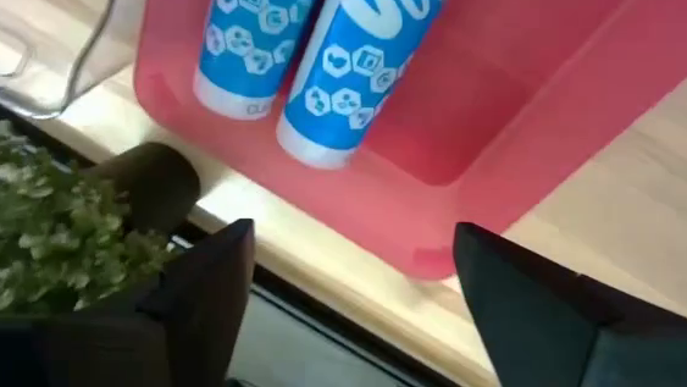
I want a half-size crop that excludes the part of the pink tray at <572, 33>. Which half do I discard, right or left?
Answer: right
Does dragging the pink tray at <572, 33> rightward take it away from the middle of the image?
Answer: yes
